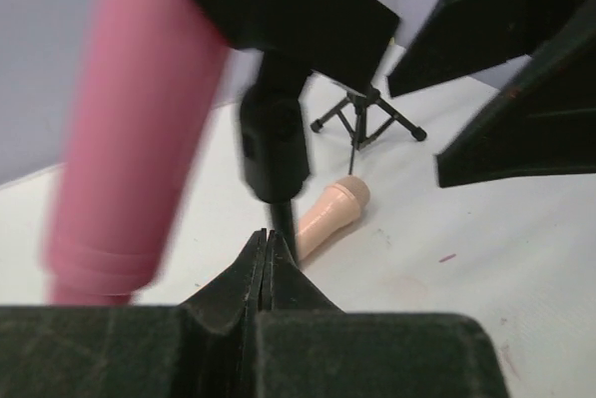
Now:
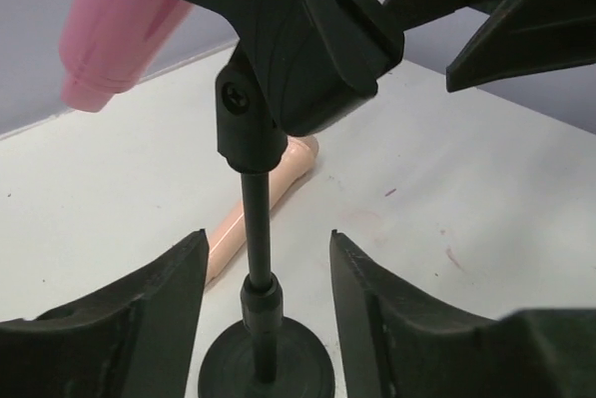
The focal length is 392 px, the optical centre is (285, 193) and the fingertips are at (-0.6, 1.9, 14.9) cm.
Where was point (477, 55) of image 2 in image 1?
[478, 143]
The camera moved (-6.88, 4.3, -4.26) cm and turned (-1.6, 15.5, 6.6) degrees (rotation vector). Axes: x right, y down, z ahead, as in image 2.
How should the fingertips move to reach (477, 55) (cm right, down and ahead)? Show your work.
In image 1: (478, 143)
Lens distortion: small
With the camera's turn undone = (478, 143) rotated by (1.6, -15.5, -6.6) degrees = (353, 122)
Parallax in x = 353 − 477 = -124 px
Pixels from centre = 353 − 285 = 68 px
Depth = (focal length × move right − pixels from centre × move ahead) ÷ parallax = (392 × (-6.88) − 68 × (-4.26)) ÷ (-124) = (-2696.96 − (-289.68)) ÷ (-124) = -2407.28 ÷ (-124) = 19.4 cm
Right of the camera = (x − centre x) × depth ÷ focal length = (477 − 285) × 19.4 ÷ 392 = 9.5 cm
Down from the camera = (y − centre y) × depth ÷ focal length = (55 − 193) × 19.4 ÷ 392 = -6.8 cm
Offset = (right, down, depth) − fingertips = (9.5, -6.8, 19.4) − (-0.6, 1.9, 14.9) = (10.1, -8.7, 4.5) cm
Between the fingers? no
